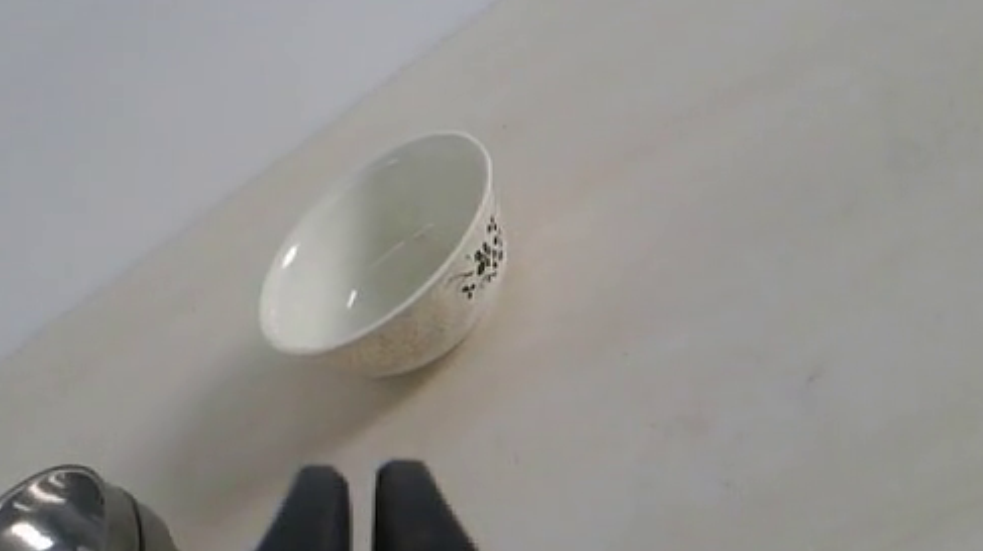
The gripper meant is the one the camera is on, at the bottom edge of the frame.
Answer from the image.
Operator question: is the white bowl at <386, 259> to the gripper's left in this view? no
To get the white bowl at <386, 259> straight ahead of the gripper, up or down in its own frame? down
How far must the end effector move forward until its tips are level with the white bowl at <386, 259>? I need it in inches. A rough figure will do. 14 inches
